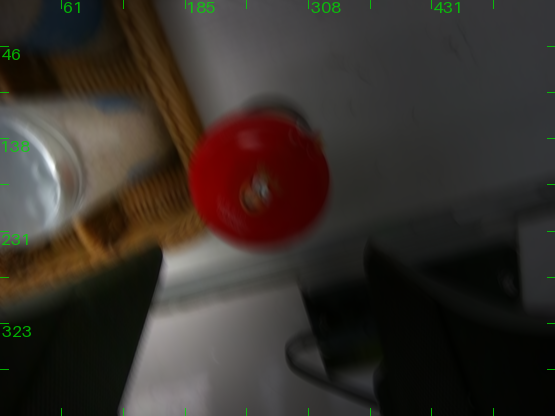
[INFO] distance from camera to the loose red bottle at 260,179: 15.3cm
